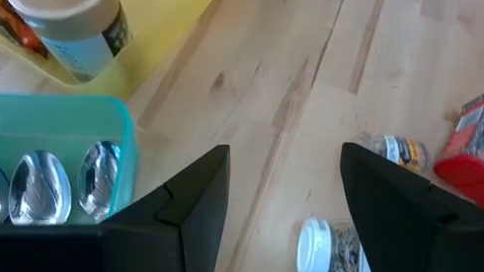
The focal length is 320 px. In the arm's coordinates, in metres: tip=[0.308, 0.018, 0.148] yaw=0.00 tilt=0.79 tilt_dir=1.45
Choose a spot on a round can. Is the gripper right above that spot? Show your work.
Round can: at (65, 4)
Spot straight below the gripper: (246, 209)
Offset right in the picture ≈ -0.118 m
Offset up in the picture ≈ 0.102 m
Picture right, in the arm's axes = (cos(yaw), sin(yaw)) = (cos(0.00), sin(0.00)) = (1.000, 0.000)
Picture up, in the arm's axes = (-sin(yaw), cos(yaw)) = (0.000, 1.000)
Move = offset right × picture right + offset up × picture up = -0.118 × (1.000, 0.000) + 0.102 × (0.000, 1.000) = (-0.118, 0.102) m
New position = tip + move = (0.308, 0.018) + (-0.118, 0.102) = (0.190, 0.120) m
Distance to move = √((-0.118)² + 0.102²) = 0.156 m
Lined up (within 0.02 m)? 0.156 ≥ 0.02, so no
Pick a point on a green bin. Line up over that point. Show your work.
Green bin: at (38, 125)
Spot straight below the gripper: (246, 209)
Offset right in the picture ≈ -0.166 m
Offset up in the picture ≈ 0.059 m
Picture right, in the arm's axes = (cos(yaw), sin(yaw)) = (cos(0.00), sin(0.00)) = (1.000, 0.000)
Picture up, in the arm's axes = (-sin(yaw), cos(yaw)) = (0.000, 1.000)
Move = offset right × picture right + offset up × picture up = -0.166 × (1.000, 0.000) + 0.059 × (0.000, 1.000) = (-0.166, 0.059) m
New position = tip + move = (0.308, 0.018) + (-0.166, 0.059) = (0.142, 0.077) m
Distance to move = √((-0.166)² + 0.059²) = 0.176 m
Lined up before the move (within 0.02 m)? 0.176 ≥ 0.02, so no
